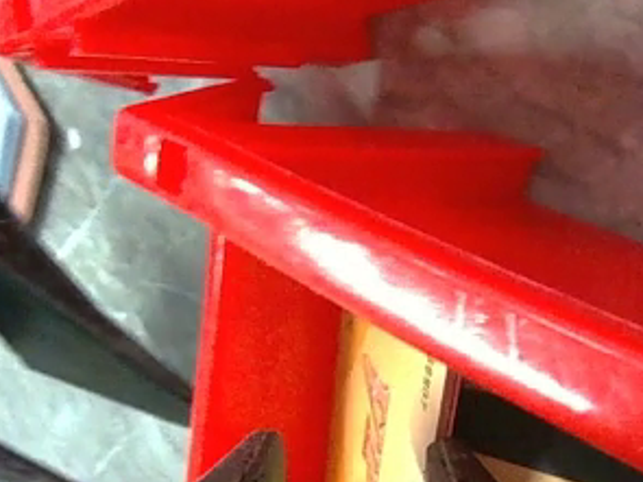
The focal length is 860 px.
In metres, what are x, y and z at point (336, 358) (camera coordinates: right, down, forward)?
(0.004, 0.028, 0.203)

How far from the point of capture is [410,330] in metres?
0.10

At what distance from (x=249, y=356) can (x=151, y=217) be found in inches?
3.71

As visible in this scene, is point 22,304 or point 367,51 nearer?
point 367,51

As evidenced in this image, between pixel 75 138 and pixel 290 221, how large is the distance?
214 mm

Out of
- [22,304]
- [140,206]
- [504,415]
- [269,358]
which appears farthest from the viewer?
[140,206]

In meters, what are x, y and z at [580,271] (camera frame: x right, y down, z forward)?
(0.038, 0.005, 0.125)

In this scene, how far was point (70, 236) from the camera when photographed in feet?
1.07

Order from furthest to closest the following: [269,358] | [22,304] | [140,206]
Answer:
[140,206], [22,304], [269,358]

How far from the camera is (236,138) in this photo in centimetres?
14.1

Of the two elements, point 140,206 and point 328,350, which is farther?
point 140,206

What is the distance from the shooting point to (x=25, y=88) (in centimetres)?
33.0

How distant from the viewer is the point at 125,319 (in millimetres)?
298

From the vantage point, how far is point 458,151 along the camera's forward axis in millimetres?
153

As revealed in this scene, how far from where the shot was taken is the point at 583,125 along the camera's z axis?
6.23 inches

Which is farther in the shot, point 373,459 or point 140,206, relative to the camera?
point 140,206

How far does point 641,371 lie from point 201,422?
140 mm

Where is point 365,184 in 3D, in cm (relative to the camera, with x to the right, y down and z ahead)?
(0.7, -0.9, 14.4)

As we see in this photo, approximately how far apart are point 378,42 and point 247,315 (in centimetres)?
6.7

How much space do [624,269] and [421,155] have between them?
1.58 inches

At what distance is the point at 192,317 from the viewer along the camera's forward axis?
0.871 feet

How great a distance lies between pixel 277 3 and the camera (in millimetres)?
164

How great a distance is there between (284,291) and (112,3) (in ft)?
0.25
